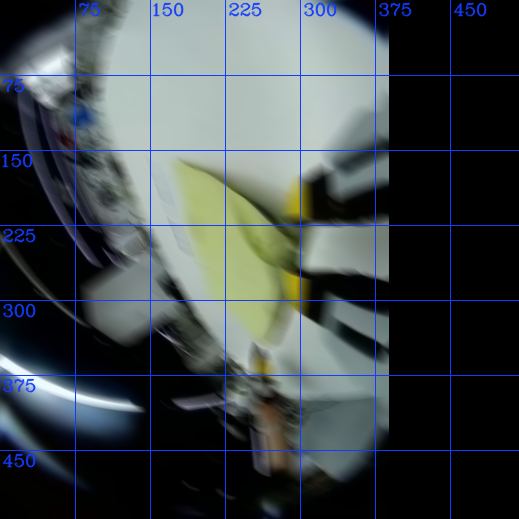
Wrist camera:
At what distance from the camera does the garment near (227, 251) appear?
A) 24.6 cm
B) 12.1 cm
A)
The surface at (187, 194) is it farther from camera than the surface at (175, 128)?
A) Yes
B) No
A)
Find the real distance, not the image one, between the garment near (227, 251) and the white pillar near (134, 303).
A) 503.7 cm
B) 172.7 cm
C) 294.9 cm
C)
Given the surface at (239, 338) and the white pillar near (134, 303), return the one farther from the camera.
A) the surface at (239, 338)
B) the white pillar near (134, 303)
B)
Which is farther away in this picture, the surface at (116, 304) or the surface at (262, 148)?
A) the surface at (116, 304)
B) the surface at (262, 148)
A)
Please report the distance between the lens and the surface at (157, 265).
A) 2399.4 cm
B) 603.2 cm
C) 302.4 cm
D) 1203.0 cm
C)
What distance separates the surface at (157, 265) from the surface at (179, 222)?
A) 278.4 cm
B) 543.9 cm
A)
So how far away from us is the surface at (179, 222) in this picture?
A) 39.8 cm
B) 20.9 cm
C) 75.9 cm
A)
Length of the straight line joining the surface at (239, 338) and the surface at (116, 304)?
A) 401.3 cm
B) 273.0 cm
B)
